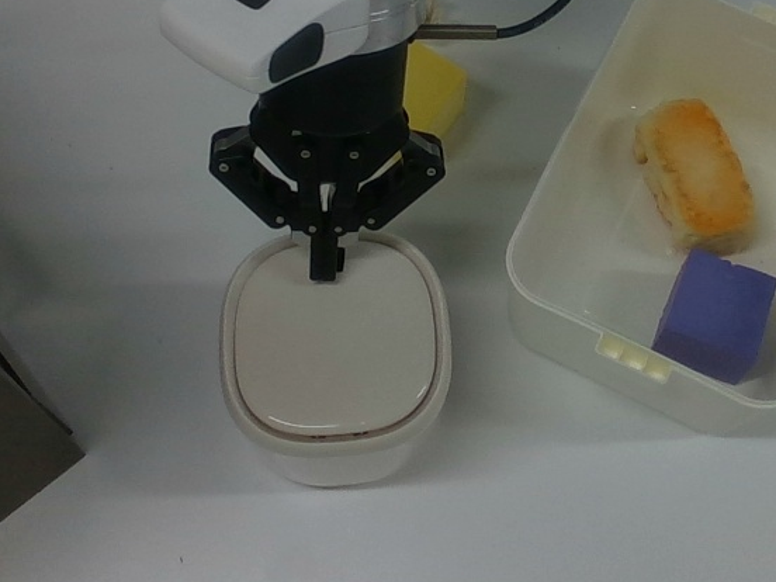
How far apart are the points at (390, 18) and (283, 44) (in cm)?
5.9
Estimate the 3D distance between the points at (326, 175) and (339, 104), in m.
0.073
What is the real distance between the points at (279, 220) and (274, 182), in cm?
2.3
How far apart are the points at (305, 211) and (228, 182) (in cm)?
4.6
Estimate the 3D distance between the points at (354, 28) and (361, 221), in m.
0.164
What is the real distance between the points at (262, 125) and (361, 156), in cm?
5.4
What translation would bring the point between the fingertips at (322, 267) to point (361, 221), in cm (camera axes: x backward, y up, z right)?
3.1, 2.9, 2.5
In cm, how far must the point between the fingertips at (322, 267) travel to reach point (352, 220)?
5.3
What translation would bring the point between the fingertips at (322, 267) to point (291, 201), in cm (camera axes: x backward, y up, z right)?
3.6, 4.0, -1.4
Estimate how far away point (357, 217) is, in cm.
69.7
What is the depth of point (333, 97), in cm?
60.4
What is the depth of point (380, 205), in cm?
68.6
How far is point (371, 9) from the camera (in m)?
0.568
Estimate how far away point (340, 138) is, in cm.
62.1
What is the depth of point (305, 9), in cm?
54.9
